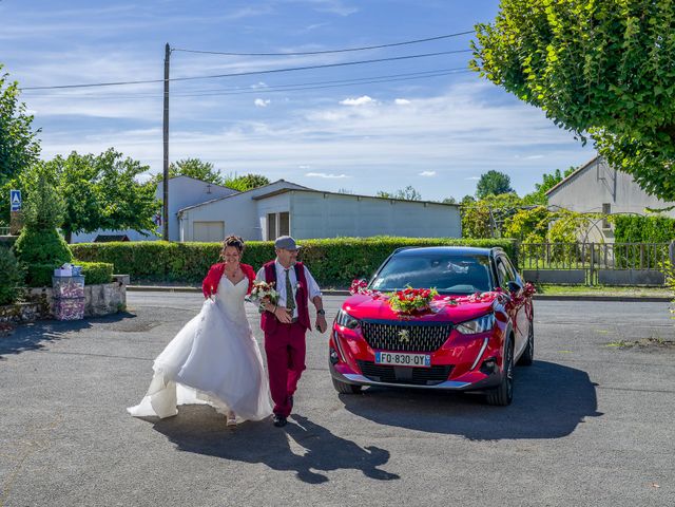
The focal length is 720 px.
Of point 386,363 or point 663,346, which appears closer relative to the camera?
point 386,363

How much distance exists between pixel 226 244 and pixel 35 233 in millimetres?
9803

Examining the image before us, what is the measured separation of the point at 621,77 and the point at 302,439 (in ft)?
23.0

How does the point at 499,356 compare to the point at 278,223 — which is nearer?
the point at 499,356

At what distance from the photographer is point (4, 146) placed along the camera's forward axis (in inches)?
704

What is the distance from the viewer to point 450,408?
742cm

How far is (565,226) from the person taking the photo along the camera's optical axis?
31656 millimetres

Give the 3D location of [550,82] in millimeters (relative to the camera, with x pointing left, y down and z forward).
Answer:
(-3070, -2461, 10383)

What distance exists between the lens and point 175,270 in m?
26.7

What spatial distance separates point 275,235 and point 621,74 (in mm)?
27972

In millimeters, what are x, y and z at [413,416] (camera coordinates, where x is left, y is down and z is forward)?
(-753, 1604, 7074)

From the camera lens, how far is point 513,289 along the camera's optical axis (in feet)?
27.3

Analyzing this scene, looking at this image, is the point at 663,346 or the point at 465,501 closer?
the point at 465,501

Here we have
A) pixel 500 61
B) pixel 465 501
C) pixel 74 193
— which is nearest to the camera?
pixel 465 501

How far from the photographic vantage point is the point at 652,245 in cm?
2411

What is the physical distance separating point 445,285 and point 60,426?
438 centimetres

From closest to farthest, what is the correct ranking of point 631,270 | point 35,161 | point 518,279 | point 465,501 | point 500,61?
1. point 465,501
2. point 518,279
3. point 500,61
4. point 35,161
5. point 631,270

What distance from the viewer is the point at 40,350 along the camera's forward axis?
1098 cm

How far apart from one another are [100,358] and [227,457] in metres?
5.18

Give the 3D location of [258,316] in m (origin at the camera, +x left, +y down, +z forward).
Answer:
(1.75, 1.40, 16.05)

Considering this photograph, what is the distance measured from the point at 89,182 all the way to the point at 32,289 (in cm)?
2283

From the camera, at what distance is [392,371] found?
23.8ft

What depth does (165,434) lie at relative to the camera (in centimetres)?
641
